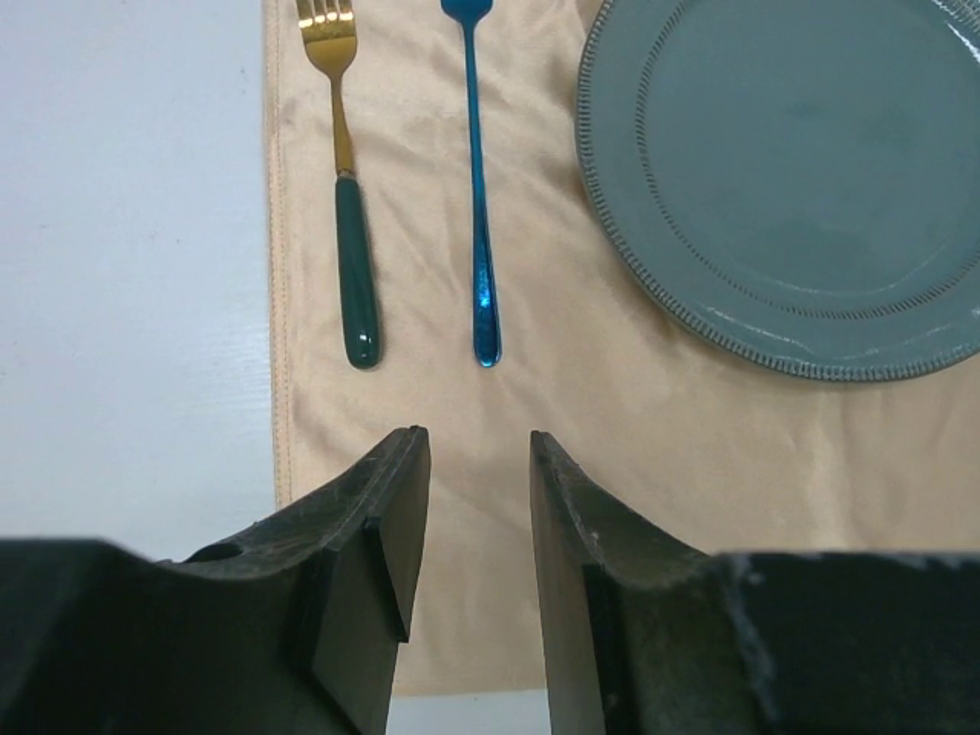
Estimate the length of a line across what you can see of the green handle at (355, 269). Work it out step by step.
Actual size ≈ 8.2 cm
Opposite edges: (347, 176), (365, 368)
Size in the image = sqrt((365 - 347)^2 + (368 - 176)^2) = 193 px
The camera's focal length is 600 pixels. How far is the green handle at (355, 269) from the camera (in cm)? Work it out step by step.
Depth = focal length * actual size / size in the image = 600 * 8.2 / 193 = 25.5 cm
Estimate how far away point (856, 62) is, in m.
0.262
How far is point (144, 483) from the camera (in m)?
0.250
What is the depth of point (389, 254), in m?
0.257
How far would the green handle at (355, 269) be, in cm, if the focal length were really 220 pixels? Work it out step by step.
Depth = focal length * actual size / size in the image = 220 * 8.2 / 193 = 9.3 cm
